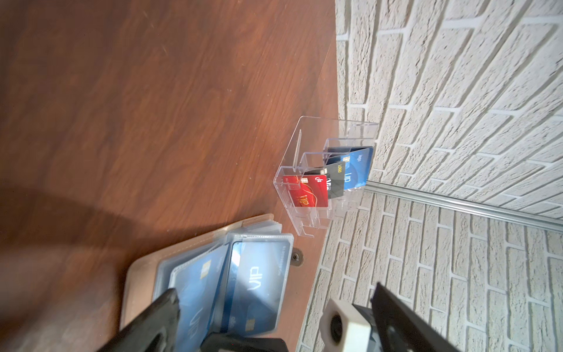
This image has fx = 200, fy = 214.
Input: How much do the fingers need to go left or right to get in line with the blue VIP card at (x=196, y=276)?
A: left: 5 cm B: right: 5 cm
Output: A
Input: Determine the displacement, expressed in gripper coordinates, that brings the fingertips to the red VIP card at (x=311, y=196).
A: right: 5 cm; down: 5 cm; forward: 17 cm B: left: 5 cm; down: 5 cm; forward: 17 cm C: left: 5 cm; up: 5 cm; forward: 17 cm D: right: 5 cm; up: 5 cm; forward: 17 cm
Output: A
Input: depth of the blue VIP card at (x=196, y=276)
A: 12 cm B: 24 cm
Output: A
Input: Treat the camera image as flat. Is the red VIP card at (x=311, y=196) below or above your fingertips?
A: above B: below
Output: A
